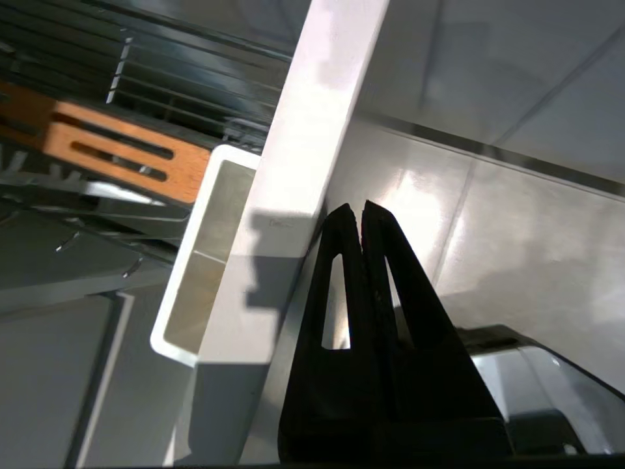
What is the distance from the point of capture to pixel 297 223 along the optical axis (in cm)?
10.9

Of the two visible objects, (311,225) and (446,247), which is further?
(446,247)

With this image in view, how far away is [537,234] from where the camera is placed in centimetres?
82.2

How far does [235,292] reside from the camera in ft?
0.366

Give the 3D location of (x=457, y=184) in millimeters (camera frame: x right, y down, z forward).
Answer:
(290, -101, 845)

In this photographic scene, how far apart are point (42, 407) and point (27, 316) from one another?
0.322ft

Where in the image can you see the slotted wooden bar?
(107,146)

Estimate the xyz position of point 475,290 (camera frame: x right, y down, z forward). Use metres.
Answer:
(0.332, 0.114, 0.853)

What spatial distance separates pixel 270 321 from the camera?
0.110m

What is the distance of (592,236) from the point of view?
799 millimetres

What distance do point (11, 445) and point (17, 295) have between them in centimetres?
13.9

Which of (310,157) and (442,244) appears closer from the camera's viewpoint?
(310,157)

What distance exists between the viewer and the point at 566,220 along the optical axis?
0.808m

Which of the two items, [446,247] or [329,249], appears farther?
[446,247]

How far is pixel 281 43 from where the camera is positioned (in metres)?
0.491

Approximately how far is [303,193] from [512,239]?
2.719ft

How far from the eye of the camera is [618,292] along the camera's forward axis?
0.798 meters
